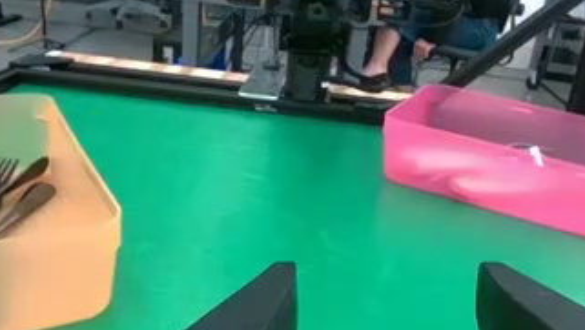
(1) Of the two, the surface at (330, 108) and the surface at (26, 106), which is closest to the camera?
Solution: The surface at (26, 106)
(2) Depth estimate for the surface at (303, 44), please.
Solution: Approx. 74.4 cm
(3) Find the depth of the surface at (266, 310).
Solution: Approx. 8.4 cm
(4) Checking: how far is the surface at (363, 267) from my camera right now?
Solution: Approx. 44.1 cm
